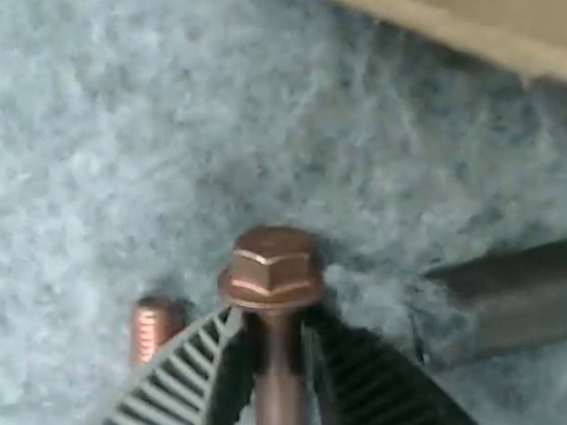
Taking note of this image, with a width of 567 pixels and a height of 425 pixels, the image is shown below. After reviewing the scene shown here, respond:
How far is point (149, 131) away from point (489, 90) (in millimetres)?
62

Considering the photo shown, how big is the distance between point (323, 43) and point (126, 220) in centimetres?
5.0

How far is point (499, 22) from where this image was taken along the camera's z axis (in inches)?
4.04

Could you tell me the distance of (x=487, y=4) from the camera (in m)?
0.103

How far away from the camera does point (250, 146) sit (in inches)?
4.52

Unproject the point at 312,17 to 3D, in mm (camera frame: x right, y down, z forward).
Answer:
(5, -34, 109)

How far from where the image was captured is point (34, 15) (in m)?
0.114

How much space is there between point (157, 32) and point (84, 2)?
13 millimetres

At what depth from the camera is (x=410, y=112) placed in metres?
0.111

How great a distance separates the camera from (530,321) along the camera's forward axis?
104 mm

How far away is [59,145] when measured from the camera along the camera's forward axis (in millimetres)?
119

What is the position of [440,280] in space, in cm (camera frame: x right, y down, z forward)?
(2.8, 1.2, 10.8)

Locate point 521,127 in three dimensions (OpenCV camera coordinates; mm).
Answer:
(43, -15, 109)

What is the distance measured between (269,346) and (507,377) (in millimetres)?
49

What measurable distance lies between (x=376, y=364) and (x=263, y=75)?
5.4 centimetres

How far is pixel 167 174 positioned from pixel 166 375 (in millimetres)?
38

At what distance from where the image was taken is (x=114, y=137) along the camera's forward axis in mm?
117

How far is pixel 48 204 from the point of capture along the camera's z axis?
12.1 centimetres
